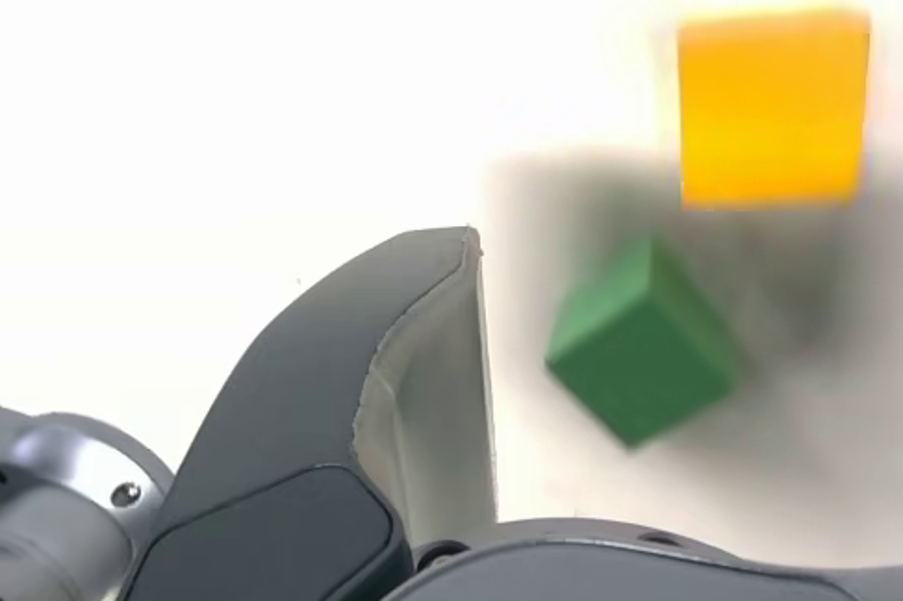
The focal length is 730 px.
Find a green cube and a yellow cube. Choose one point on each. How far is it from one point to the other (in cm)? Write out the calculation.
Green cube: at (644, 351), depth ≈ 20.3 cm
Yellow cube: at (770, 86), depth ≈ 16.3 cm
Difference in the image plane ≈ 6.5 cm
Depth difference = 20.3 - 16.3 = 4.0 cm
Straight-line distance = √(difference in the image plane² + depth difference²) = √(6.5² + 4.0²) = 7.6 cm
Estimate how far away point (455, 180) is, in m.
0.236
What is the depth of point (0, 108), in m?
0.267
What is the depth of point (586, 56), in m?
0.207
